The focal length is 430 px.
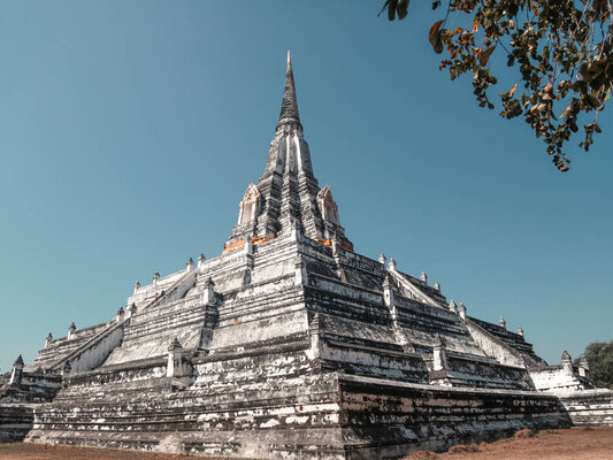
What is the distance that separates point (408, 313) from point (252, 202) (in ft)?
57.9

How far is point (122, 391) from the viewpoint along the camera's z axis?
17.4 metres

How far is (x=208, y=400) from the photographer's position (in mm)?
13067

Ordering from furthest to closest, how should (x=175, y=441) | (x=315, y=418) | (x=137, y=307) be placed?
(x=137, y=307), (x=175, y=441), (x=315, y=418)

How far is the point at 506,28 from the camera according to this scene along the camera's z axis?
536 centimetres

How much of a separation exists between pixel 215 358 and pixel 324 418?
7.33 m

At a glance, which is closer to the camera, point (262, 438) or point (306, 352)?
point (262, 438)

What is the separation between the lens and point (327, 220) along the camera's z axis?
3498 cm

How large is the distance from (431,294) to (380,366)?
15142 mm

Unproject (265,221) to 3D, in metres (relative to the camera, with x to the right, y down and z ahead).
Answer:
(-3.21, -0.66, 33.57)

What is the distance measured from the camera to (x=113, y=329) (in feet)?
82.1

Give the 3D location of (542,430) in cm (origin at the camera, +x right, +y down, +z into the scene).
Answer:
(885, 754, 1651)

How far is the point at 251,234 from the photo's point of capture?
33078mm

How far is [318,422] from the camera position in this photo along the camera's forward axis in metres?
10.4

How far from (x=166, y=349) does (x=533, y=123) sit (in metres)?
19.8

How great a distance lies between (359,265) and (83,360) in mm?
17185

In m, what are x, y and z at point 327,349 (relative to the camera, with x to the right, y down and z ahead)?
(0.69, 4.01, 14.67)

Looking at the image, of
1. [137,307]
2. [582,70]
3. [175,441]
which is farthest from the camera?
[137,307]

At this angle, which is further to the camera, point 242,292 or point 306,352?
point 242,292

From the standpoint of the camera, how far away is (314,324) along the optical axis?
14.6 m

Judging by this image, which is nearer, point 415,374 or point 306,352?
point 306,352

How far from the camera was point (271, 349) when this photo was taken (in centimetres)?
1539

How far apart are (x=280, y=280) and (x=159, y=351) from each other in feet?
23.3
